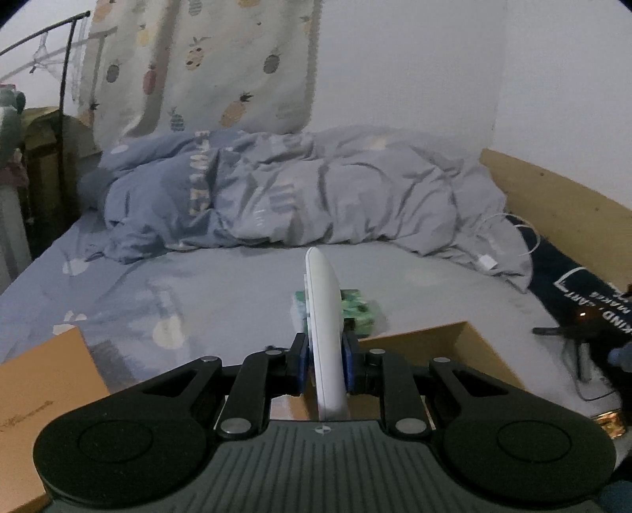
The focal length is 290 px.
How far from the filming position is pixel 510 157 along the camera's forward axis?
1188 mm

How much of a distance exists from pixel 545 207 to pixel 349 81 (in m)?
1.033

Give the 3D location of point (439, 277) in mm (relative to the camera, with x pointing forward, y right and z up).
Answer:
(797, 323, -20)

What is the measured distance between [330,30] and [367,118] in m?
0.467

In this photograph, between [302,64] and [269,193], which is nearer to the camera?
[269,193]

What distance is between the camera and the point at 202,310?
1.745ft

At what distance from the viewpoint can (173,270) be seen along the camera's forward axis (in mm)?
635

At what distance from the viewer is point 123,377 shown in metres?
0.356

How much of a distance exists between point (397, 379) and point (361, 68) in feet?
4.542

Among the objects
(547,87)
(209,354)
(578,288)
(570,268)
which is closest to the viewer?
(209,354)

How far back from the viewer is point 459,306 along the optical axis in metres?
0.680

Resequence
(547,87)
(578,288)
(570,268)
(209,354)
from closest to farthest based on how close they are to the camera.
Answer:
(209,354), (578,288), (570,268), (547,87)

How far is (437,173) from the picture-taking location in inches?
39.18

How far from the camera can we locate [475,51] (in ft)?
3.547

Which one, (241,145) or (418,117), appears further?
(418,117)

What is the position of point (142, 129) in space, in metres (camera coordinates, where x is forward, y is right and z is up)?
(0.996, -0.798, 0.617)

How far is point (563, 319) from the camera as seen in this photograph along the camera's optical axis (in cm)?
64.8

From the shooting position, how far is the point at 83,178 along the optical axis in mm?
844

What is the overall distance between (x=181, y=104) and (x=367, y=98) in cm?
82.8

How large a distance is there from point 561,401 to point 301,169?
94.7cm

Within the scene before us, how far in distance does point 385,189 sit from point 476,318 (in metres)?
0.507

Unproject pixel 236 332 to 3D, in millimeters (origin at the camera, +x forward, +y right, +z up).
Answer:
(499, -159, -109)

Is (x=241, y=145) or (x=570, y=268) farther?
(x=241, y=145)
